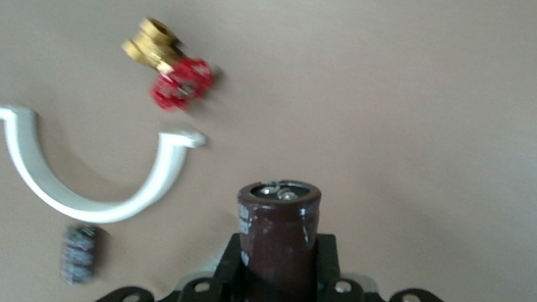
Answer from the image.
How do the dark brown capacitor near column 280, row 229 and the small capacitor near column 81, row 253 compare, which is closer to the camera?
the dark brown capacitor
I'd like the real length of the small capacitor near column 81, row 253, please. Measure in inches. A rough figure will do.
2 in
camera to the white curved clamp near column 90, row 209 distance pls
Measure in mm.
360 mm
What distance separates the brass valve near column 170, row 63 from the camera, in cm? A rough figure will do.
32 cm
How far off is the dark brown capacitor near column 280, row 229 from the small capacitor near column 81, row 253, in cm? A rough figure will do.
31 cm
